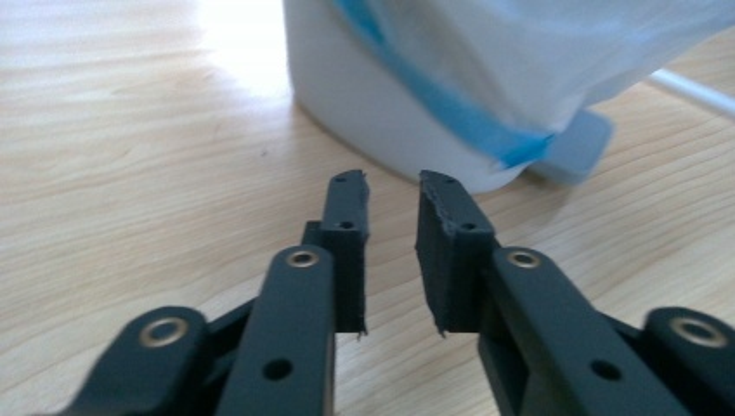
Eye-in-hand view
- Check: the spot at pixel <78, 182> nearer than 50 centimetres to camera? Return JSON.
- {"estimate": true}
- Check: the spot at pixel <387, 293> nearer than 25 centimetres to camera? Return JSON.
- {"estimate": true}
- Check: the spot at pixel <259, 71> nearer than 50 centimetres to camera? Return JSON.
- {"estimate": true}
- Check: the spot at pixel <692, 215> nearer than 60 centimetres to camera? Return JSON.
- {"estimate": true}
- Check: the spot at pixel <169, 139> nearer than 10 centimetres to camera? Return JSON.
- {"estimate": false}
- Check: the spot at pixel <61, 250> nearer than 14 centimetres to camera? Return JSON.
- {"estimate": false}
